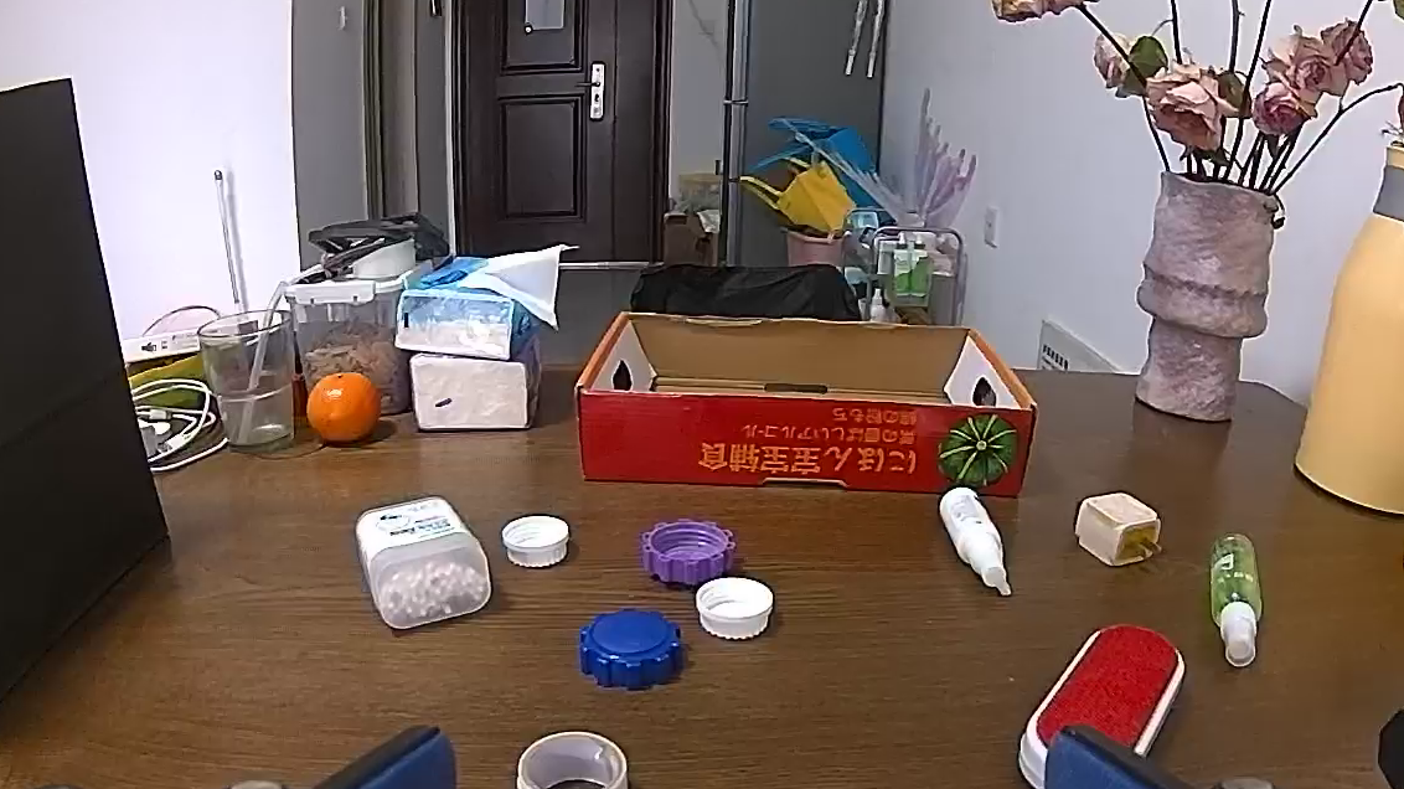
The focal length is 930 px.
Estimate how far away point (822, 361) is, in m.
0.861
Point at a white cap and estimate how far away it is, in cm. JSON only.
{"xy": [1237, 622], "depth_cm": 48.1}
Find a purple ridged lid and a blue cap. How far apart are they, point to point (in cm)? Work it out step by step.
Purple ridged lid: at (685, 548), depth ≈ 56.3 cm
Blue cap: at (623, 650), depth ≈ 45.5 cm
Offset across the image ≈ 5.1 cm
Depth offset = 56.3 − 45.5 = 10.8 cm
Total distance = √(offset across the image² + depth offset²) = √(5.1² + 10.8²) = 11.9 cm
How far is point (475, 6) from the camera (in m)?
4.282
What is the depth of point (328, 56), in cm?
275.1
